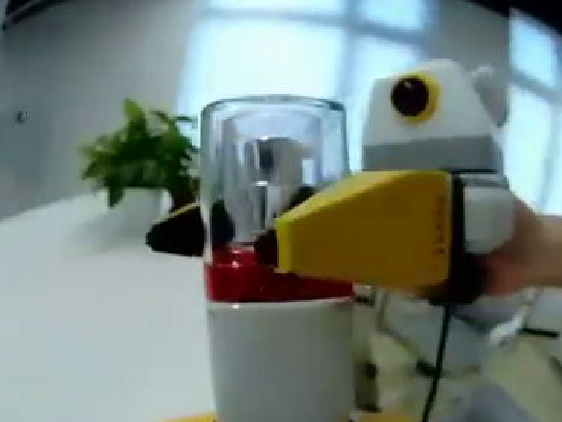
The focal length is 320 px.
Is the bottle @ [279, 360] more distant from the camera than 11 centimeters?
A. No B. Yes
A.
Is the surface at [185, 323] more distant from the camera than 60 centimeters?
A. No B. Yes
A.
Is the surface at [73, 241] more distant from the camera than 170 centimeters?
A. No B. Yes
A.
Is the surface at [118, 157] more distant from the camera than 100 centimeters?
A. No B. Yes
A.
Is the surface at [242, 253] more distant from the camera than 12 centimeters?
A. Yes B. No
B.
